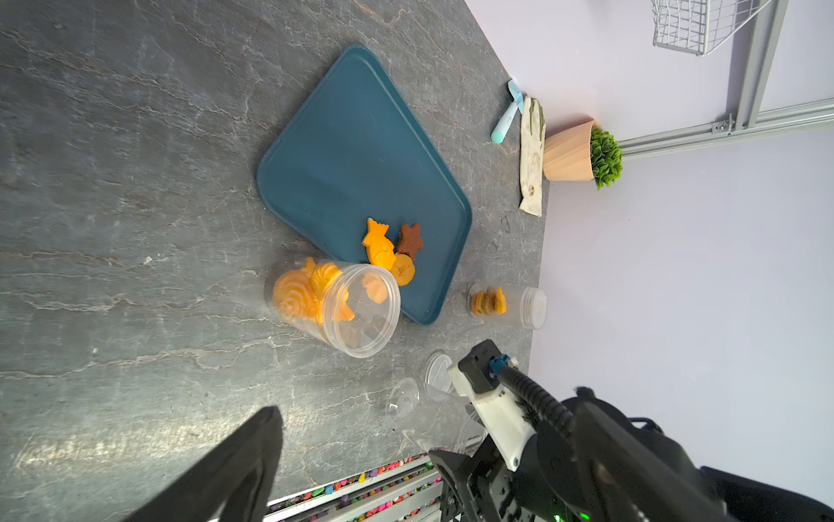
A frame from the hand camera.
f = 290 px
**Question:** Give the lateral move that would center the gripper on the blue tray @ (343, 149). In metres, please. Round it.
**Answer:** 0.09 m to the left

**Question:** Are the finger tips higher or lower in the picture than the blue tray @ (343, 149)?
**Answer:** lower

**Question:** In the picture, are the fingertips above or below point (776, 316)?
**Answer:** below

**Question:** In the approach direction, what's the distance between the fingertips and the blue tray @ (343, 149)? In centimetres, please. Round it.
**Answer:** 28 cm

